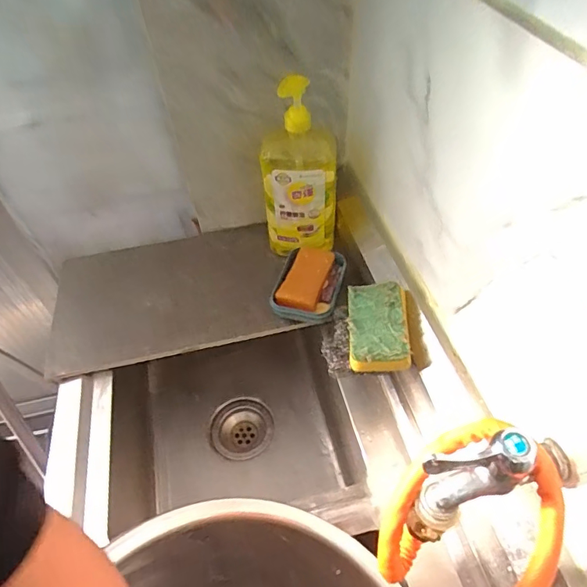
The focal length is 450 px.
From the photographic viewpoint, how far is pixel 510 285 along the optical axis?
39.8 cm

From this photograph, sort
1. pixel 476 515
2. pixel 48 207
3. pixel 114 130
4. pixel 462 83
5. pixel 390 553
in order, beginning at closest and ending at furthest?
pixel 390 553 < pixel 462 83 < pixel 476 515 < pixel 114 130 < pixel 48 207

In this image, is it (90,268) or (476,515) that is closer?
(476,515)

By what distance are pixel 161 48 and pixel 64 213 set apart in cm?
50.6

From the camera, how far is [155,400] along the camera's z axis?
0.808m

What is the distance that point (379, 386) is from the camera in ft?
2.034

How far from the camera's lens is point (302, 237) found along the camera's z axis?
743 millimetres

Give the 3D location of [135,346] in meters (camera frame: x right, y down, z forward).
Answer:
(-0.229, 0.077, 0.655)

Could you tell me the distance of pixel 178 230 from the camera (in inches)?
42.36

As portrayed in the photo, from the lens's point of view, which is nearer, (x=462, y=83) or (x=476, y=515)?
(x=462, y=83)

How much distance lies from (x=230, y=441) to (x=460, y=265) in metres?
0.528

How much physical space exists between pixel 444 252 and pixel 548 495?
0.946 feet

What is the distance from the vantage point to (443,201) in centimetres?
49.1

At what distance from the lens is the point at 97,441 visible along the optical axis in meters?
0.625

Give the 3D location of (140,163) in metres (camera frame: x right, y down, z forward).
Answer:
(-0.316, -0.270, 0.935)

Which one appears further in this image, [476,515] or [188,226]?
[188,226]

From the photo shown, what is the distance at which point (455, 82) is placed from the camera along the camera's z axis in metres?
0.436

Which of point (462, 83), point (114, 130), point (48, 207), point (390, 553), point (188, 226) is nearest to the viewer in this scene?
point (390, 553)

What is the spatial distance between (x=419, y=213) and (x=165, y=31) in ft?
1.270

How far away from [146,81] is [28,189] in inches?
14.80

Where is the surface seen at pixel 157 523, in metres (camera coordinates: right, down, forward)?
(-0.115, 0.194, 0.381)

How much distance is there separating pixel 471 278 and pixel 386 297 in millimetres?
131

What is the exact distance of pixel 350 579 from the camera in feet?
1.492
